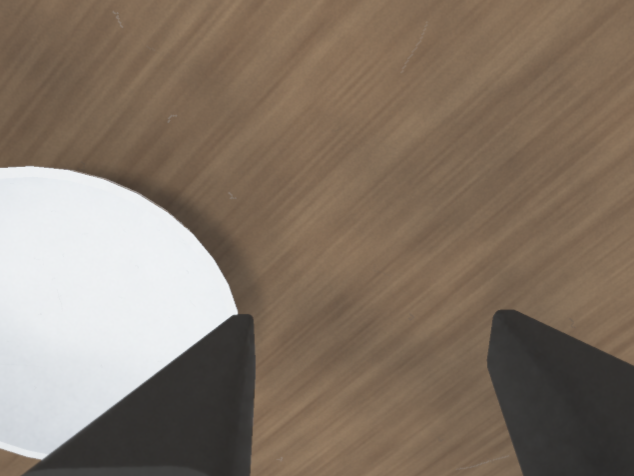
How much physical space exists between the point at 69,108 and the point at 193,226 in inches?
2.08

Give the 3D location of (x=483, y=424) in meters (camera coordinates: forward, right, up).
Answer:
(0.265, 0.067, -0.075)

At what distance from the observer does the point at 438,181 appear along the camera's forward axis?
0.704 feet

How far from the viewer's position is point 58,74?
7.66 inches

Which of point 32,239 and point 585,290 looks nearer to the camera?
point 32,239

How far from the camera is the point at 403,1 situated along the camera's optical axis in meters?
0.188

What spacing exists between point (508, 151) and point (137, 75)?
0.117 meters

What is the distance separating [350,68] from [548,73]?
6.0cm

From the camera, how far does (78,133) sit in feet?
0.667

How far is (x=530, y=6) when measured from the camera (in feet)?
0.623

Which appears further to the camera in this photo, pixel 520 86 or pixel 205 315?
pixel 205 315

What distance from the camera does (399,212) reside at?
0.720ft

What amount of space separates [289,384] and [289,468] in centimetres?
4.5

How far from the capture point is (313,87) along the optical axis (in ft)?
0.652

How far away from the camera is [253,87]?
198 mm

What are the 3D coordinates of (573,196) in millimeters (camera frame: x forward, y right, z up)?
(219, 85, 14)

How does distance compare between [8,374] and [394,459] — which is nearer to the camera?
[8,374]
